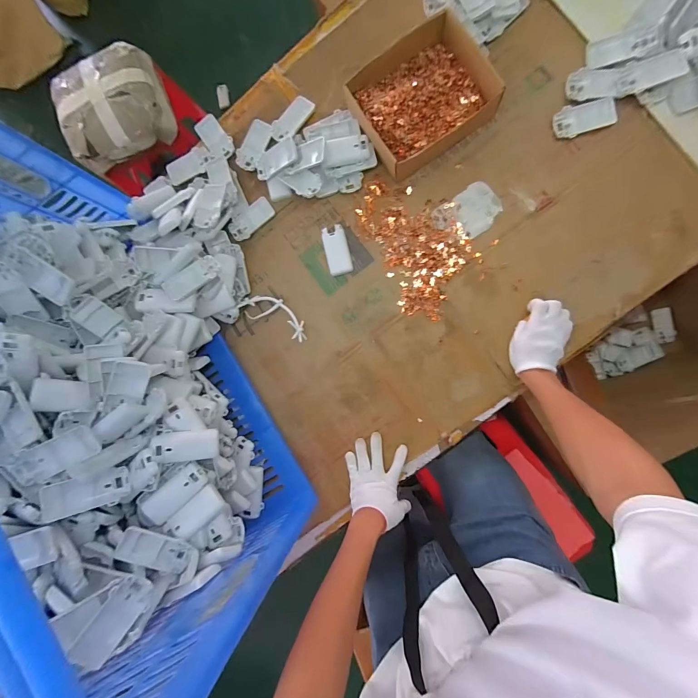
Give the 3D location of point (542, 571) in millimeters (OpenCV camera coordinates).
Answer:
(266, 306, 467)

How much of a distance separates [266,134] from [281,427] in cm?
56.2

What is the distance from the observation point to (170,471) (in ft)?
1.695

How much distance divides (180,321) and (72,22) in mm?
1782

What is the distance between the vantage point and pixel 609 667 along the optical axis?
0.231 metres

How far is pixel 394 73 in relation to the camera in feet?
1.986

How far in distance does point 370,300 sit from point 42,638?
0.552 m

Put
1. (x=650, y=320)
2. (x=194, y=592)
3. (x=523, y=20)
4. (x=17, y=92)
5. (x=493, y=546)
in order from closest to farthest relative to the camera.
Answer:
(x=194, y=592) < (x=493, y=546) < (x=523, y=20) < (x=650, y=320) < (x=17, y=92)

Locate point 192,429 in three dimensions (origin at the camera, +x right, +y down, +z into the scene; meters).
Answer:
(-0.242, 0.125, 0.526)

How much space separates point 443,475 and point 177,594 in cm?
49.9

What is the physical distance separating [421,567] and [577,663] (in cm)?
34.7

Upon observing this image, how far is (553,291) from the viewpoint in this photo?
597mm

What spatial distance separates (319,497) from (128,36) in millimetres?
2130

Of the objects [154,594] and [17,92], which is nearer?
[154,594]

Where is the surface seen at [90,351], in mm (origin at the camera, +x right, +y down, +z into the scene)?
(-359, 3, 473)

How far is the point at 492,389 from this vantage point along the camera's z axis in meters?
0.608

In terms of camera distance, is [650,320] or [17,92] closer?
[650,320]

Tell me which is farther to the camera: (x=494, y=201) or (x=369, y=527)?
(x=494, y=201)

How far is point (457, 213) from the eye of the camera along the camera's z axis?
2.002 feet

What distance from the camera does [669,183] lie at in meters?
0.556

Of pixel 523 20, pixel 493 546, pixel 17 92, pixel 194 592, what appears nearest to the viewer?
pixel 194 592

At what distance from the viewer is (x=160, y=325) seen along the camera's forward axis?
0.539 metres

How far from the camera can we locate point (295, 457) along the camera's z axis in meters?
0.649
